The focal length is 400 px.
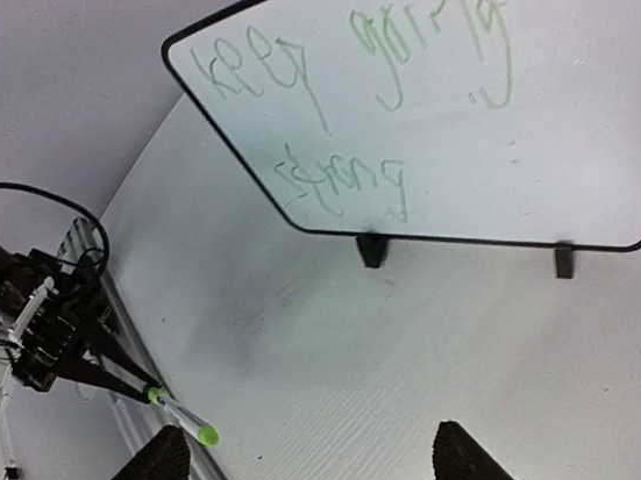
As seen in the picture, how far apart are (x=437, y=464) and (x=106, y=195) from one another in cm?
75.4

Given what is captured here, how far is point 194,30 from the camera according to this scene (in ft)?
0.70

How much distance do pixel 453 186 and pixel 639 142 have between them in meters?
0.12

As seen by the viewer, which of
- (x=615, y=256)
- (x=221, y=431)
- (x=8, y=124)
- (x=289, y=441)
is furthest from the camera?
(x=8, y=124)

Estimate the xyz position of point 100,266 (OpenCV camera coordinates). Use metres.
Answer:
(-0.360, 0.044, 0.590)

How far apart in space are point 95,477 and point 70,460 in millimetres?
88

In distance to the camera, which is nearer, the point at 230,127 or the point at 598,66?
the point at 598,66

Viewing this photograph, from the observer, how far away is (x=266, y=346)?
1.220ft

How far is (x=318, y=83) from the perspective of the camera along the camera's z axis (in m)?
0.22

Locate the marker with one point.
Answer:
(186, 420)

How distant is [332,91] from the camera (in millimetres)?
219

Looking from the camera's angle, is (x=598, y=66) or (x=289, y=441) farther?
(x=289, y=441)

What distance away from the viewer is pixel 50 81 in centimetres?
52.2

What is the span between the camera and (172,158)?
595 mm

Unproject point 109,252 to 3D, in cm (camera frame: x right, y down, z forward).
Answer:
(-35.1, 2.1, 60.6)

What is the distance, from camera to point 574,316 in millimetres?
242

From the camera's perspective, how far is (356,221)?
0.32m

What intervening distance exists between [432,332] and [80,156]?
647 mm
